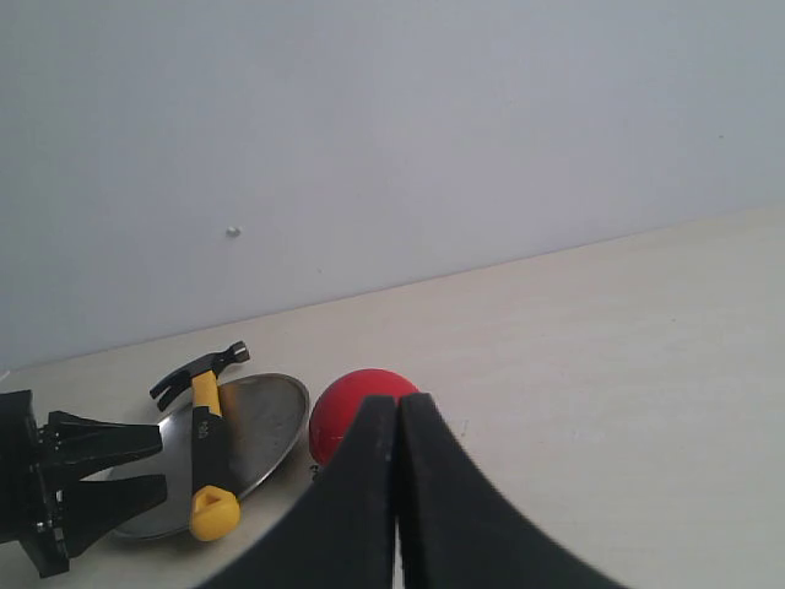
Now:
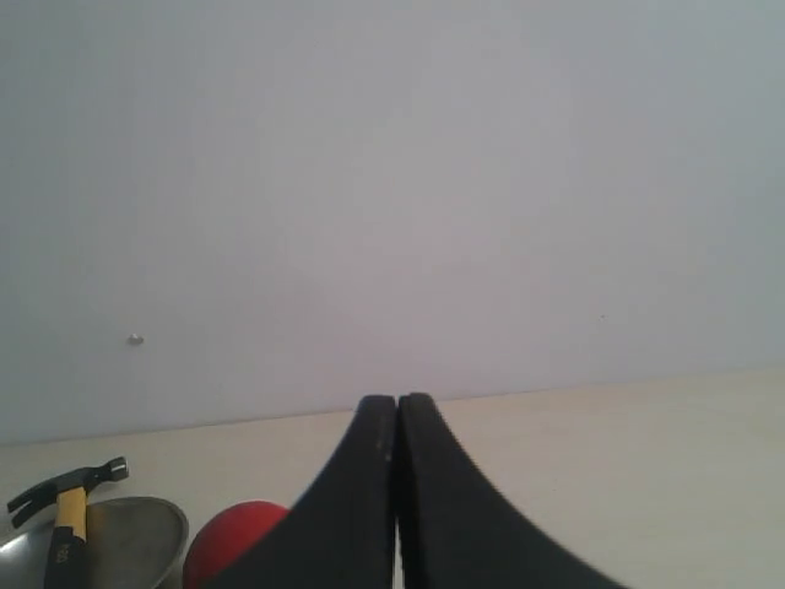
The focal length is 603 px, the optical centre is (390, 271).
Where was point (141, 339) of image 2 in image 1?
[238, 231]
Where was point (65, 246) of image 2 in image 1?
[147, 150]
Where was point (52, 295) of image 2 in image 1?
[146, 200]
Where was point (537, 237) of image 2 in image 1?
[634, 58]
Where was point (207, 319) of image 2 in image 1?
[293, 204]
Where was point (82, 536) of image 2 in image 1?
[218, 413]
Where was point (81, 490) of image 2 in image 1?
[211, 373]
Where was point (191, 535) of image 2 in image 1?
[312, 403]
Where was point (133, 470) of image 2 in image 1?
[252, 352]
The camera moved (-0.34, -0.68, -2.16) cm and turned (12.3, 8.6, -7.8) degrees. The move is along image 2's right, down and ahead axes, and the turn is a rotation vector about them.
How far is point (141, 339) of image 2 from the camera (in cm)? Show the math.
In image 1: (238, 231)
Lens distortion: small
With the camera's turn undone = (238, 231) rotated by (-12.3, -8.6, 7.8) degrees = (134, 334)
Parallax in x = 134 − 141 = -7 px, too small to triangulate
Depth by eye ≈ 73.5 cm
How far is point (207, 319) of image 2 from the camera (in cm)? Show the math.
In image 1: (293, 204)
Lens distortion: small
With the camera's turn undone = (293, 204) rotated by (-12.3, -8.6, 7.8) degrees = (199, 314)
Parallax in x = 199 − 207 = -8 px, too small to triangulate
Depth by eye ≈ 71.3 cm
